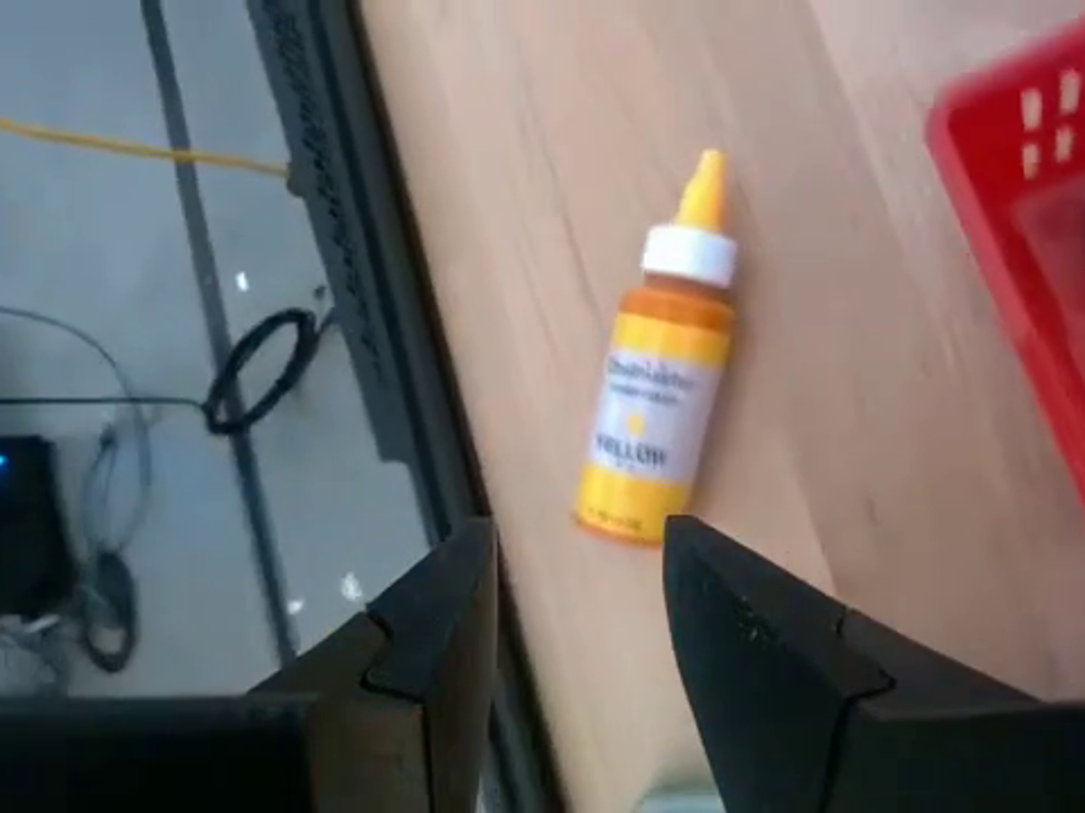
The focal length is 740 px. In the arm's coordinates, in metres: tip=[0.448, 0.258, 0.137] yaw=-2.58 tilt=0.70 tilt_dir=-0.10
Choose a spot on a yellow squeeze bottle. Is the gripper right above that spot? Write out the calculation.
Yellow squeeze bottle: pixel (654, 387)
Where the gripper would land: (782, 497)
Offset right in the image ≈ -0.026 m
Offset up in the image ≈ 0.032 m
Image right, in the arm's axes = (cos(yaw), sin(yaw)) = (cos(-2.58), sin(-2.58)) = (-0.846, -0.533)
Image up, in the arm's axes = (-sin(yaw), cos(yaw)) = (0.533, -0.846)
Move = offset right · image right + offset up · image up = -0.026 · (-0.846, -0.533) + 0.032 · (0.533, -0.846) = (0.039, -0.013) m
Goal = tip + move = (0.448, 0.258) + (0.039, -0.013) = (0.487, 0.245) m
Length of the move = √(0.039² + (-0.013)²) = 0.041 m
Lined up (within 0.02 m)? 0.041 ≥ 0.02, so no
